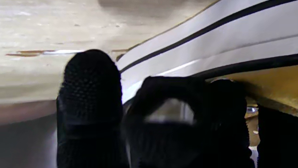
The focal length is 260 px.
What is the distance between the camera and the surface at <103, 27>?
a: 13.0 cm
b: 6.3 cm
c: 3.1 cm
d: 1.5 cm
a
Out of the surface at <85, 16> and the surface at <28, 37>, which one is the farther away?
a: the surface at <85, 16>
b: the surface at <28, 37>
b
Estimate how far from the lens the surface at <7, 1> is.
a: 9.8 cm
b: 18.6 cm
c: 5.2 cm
a
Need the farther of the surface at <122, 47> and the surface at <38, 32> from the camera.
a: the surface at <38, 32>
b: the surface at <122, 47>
b
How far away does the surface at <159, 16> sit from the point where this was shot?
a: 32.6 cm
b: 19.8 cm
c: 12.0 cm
c
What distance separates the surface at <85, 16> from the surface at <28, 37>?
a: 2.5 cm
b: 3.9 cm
b
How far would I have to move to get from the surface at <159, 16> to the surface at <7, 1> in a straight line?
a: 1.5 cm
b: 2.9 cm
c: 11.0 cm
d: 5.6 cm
d
